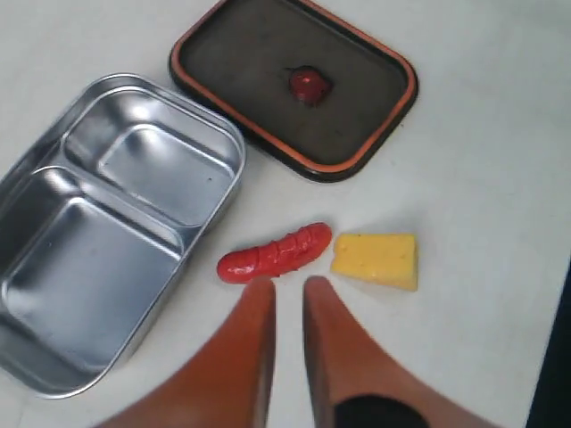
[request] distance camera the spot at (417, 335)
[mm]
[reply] Close to 338 mm.
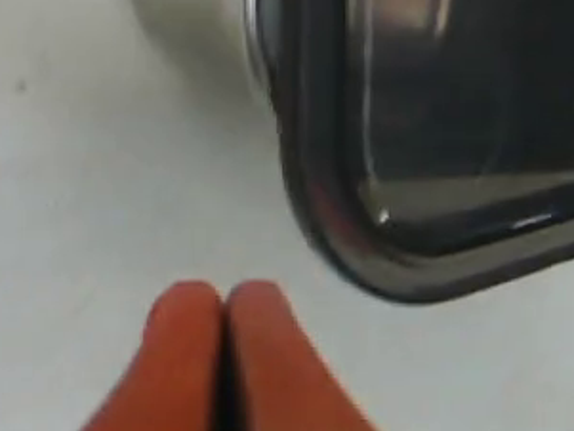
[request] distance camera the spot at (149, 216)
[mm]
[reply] Close to 234 mm.
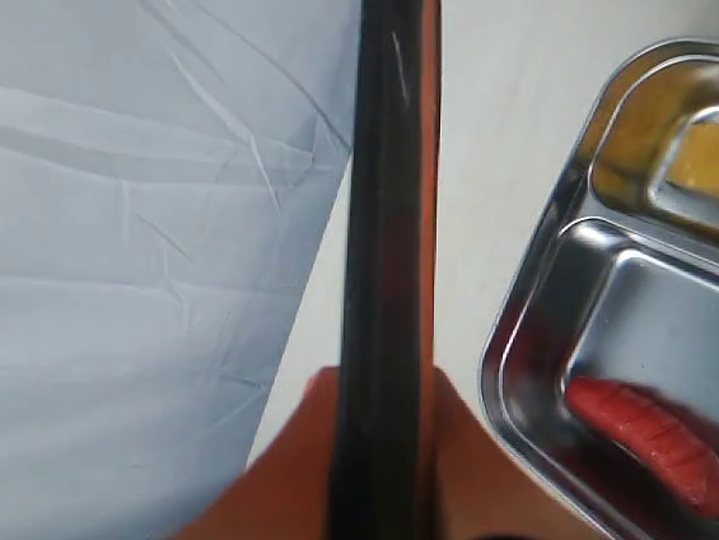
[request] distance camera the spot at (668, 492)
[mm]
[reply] Close to 302 mm.
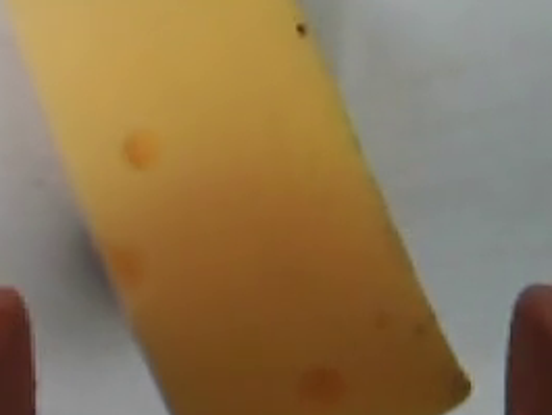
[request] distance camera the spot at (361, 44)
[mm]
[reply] Close to 146 mm.
